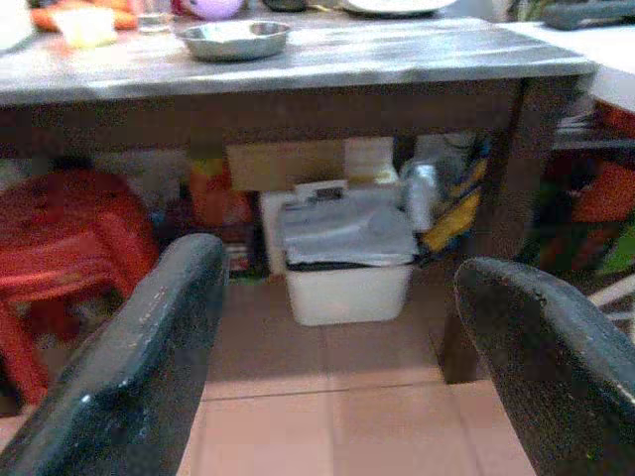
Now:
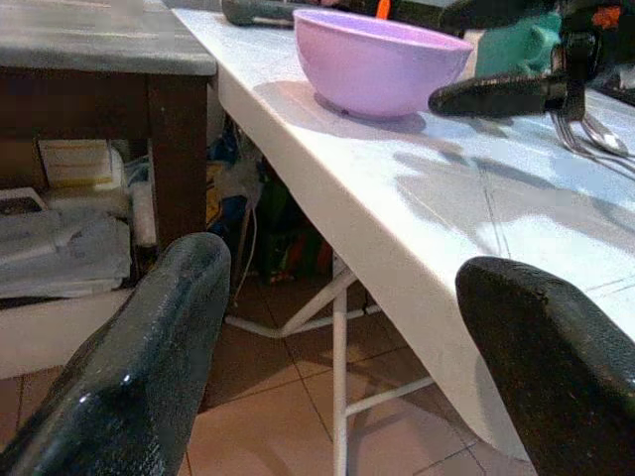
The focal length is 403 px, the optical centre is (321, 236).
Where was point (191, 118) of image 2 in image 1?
[557, 111]
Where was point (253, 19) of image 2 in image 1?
[579, 22]
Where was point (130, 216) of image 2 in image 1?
[405, 206]
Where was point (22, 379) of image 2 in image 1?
[322, 329]
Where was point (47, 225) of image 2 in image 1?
[352, 209]
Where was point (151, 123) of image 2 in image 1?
[526, 116]
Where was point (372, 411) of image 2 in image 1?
out of view
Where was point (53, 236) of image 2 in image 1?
[357, 218]
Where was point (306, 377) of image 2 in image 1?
hidden
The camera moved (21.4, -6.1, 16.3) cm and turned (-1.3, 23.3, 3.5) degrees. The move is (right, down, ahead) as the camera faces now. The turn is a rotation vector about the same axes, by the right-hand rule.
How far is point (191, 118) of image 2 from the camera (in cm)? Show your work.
Same point in image 1: (557, 111)
Lens distortion: small
Corrected for the turn = (557, 111) rotated by (1.3, -23.3, -3.5) degrees = (365, 110)
Disparity in x = 365 − 191 = 174 px
Pixels from centre = 365 − 321 = 44 px
Depth = (focal length × move right − pixels from centre × move ahead) ÷ disparity = (403 × 21.4 − 44 × 16.3) ÷ 174 = (8624.2 − 717.2) ÷ 174 = 7907 ÷ 174 = 45.4 cm
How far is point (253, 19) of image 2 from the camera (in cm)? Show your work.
Same point in image 1: (579, 22)
Lens distortion: small
Corrected for the turn = (579, 22) rotated by (1.3, -23.3, -3.5) degrees = (378, 33)
Disparity in x = 378 − 253 = 125 px
Pixels from centre = 378 − 321 = 57 px
Depth = (focal length × move right − pixels from centre × move ahead) ÷ disparity = (403 × 21.4 − 57 × 16.3) ÷ 125 = (8624.2 − 929.1) ÷ 125 = 7695.1 ÷ 125 = 61.6 cm
